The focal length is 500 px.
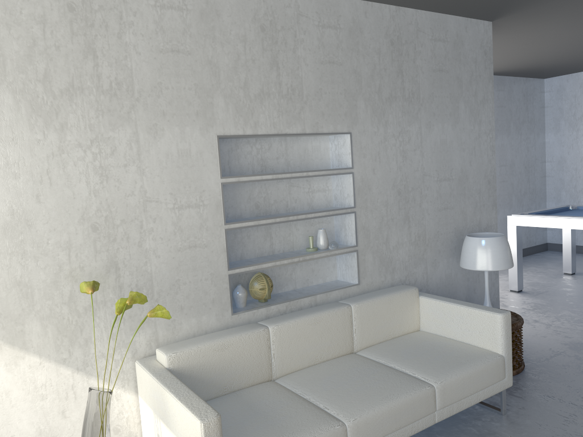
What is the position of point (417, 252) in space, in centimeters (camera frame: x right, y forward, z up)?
(89, 359, -24)

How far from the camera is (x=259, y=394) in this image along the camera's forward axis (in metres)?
2.48

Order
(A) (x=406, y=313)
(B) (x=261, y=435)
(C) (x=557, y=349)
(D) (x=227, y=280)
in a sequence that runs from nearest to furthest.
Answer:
(B) (x=261, y=435) → (D) (x=227, y=280) → (A) (x=406, y=313) → (C) (x=557, y=349)

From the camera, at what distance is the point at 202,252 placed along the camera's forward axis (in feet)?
8.78

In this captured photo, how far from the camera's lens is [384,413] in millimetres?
2291

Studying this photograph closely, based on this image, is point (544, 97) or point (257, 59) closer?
point (257, 59)

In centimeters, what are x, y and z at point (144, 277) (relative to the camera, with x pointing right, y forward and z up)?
(-73, 251, -30)

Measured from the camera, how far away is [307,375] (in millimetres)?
2667

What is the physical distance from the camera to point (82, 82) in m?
2.31

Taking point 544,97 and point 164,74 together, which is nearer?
point 164,74

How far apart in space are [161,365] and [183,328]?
269 mm

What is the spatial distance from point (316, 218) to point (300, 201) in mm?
241

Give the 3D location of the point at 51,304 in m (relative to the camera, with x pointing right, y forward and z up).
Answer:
(-1.08, 2.28, -0.39)

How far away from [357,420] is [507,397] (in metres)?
1.35

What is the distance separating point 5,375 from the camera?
2.19 m

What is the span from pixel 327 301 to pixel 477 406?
1.07 metres

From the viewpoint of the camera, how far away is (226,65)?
2.70 meters

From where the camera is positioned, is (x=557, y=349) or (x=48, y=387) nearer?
(x=48, y=387)

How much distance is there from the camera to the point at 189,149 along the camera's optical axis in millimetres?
2609

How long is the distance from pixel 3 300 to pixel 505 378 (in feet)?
8.48

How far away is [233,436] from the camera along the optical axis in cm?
210

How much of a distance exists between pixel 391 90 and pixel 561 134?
492 cm

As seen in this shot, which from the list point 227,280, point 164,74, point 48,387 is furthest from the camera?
point 227,280
